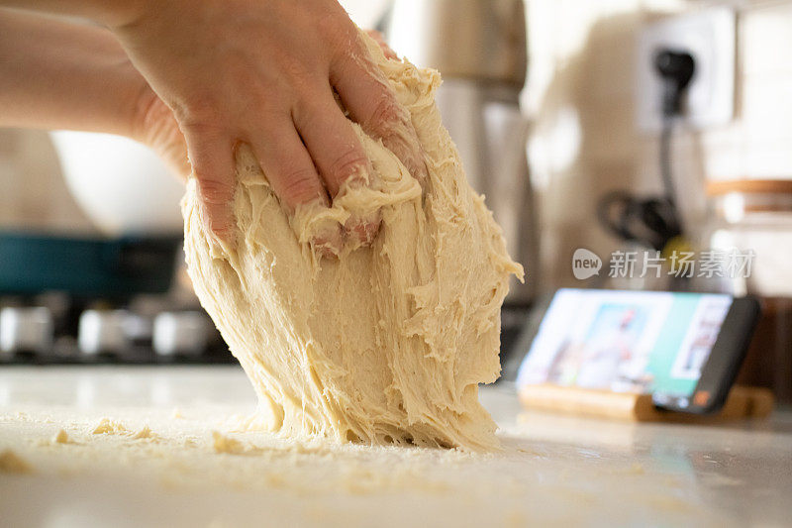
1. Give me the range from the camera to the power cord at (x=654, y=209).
98.3cm.
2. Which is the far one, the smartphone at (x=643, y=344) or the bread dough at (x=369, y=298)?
The smartphone.
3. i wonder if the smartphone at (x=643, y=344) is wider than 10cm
No.
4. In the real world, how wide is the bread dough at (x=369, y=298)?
22.0cm.
